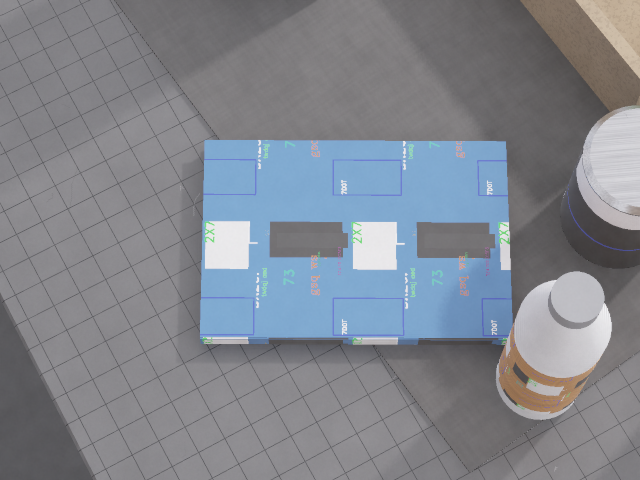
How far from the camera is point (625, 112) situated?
1093 mm

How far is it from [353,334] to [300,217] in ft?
0.290

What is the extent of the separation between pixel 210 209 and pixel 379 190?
0.374 feet

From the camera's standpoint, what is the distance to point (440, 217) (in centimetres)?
117.2

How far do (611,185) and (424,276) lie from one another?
5.84 inches

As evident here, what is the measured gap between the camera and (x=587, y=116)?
1.212 m

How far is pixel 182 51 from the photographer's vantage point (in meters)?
1.226

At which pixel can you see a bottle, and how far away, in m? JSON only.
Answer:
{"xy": [553, 346], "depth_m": 1.011}

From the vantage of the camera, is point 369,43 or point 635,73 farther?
point 369,43

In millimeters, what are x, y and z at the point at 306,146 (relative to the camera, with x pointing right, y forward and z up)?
(-9, 1188, 63)

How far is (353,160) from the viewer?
1.185 metres

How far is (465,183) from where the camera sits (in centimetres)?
118.0

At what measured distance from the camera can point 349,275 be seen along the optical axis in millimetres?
1158

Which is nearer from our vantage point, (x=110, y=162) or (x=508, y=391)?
(x=508, y=391)

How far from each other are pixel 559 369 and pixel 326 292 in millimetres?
192

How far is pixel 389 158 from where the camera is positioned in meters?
1.186

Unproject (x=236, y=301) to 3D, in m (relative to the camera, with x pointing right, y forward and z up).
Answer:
(-0.055, 1.152, -0.040)
